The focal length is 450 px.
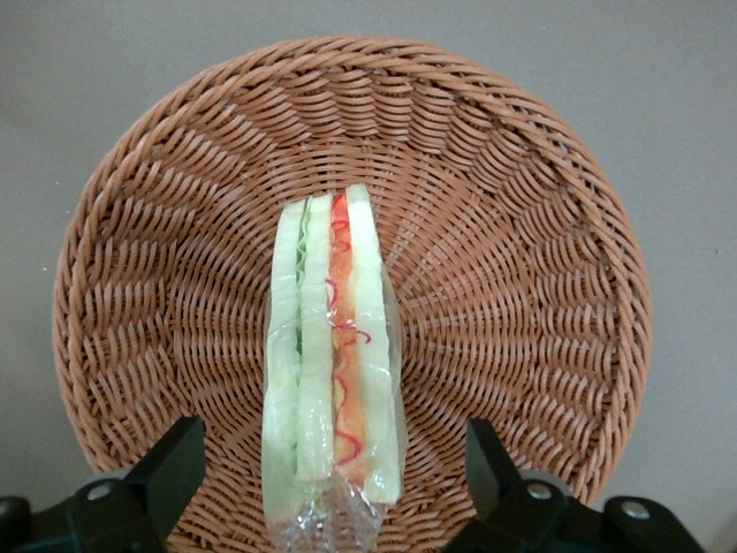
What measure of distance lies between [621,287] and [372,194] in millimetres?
132

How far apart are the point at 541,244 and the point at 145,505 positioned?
0.701 ft

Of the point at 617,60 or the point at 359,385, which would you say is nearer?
the point at 359,385

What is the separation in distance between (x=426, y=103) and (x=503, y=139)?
0.041 metres

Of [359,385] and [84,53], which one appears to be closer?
[359,385]

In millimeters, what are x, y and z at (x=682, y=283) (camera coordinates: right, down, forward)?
(187, 1, 268)

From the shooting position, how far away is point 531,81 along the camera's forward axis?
0.253 metres

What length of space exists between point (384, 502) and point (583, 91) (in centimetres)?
24.0

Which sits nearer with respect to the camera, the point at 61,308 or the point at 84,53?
the point at 61,308

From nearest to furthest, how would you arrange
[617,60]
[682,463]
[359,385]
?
[359,385]
[617,60]
[682,463]

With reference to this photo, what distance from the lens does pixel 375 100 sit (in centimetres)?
21.9

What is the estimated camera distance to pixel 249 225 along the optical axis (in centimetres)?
25.1

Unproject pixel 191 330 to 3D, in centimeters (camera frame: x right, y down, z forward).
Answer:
(-10.6, 2.8, 26.2)

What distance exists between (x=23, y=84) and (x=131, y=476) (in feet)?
0.846

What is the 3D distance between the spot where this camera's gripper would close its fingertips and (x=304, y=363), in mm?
26

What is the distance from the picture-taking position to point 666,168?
25.8 cm

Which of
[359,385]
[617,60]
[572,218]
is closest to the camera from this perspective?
[359,385]

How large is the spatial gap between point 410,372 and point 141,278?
0.160 m

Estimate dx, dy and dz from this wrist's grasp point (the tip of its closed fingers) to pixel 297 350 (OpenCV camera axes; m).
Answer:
(-0.017, -0.026, 0.011)

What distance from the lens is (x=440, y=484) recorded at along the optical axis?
27.1 centimetres

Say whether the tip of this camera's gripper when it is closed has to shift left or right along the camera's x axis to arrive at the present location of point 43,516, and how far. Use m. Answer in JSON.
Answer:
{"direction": "left", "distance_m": 0.064}

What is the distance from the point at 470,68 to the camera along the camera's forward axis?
197mm

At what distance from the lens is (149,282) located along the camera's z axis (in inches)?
9.83

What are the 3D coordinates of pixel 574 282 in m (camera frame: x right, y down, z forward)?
(0.105, 0.000, 0.231)

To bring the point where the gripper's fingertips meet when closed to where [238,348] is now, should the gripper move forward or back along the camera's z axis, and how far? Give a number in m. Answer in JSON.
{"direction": "forward", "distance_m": 0.099}

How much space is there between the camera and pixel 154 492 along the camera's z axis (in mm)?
115

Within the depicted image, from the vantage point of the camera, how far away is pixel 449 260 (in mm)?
251
